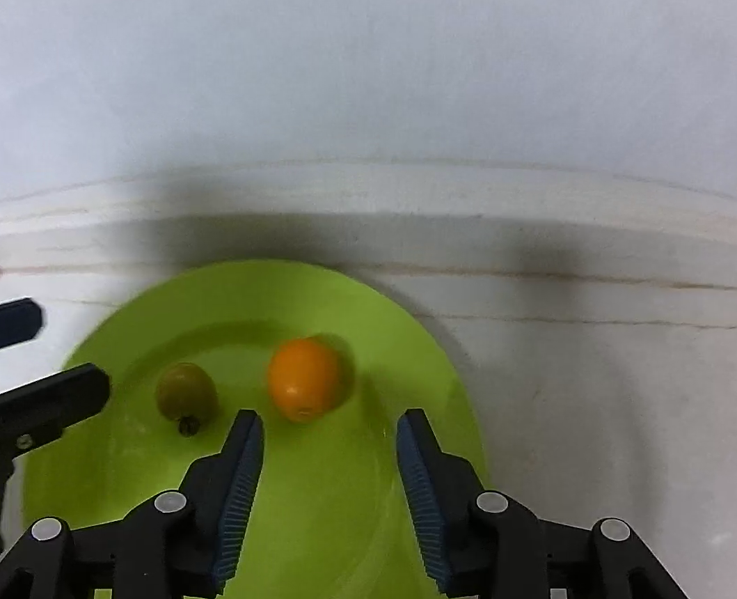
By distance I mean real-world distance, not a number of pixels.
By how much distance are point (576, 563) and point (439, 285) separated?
0.587 feet

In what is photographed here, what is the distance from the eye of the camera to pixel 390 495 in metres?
0.161

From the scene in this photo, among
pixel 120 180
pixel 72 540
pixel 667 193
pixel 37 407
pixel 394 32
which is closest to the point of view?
pixel 72 540

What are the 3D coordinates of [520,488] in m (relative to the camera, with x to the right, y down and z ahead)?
(0.068, 0.082, 0.168)

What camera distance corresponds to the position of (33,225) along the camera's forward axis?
0.763 ft

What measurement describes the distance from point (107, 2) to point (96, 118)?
0.227 ft

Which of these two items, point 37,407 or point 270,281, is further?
point 270,281

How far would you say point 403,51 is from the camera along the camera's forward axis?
0.152 metres

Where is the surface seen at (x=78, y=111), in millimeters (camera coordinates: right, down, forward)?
(-150, -101, 173)

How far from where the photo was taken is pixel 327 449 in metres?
0.179

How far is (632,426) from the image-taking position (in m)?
0.179

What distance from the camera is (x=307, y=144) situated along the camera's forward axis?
0.195 meters

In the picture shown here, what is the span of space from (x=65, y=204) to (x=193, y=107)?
0.130 meters

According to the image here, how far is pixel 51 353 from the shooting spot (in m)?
0.221

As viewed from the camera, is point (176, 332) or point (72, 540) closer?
point (72, 540)

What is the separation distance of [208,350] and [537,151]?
19.1 cm

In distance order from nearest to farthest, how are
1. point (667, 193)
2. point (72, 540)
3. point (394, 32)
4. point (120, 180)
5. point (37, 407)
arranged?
point (72, 540) → point (37, 407) → point (394, 32) → point (667, 193) → point (120, 180)

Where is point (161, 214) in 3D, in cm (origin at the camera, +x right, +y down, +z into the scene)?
(-11.6, -4.9, 22.0)

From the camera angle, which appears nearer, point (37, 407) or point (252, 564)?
point (37, 407)

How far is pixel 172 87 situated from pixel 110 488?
19.6 cm

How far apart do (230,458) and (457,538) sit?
0.054 meters

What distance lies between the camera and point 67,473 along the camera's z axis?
0.164 meters

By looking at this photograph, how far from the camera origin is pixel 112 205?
0.224 meters
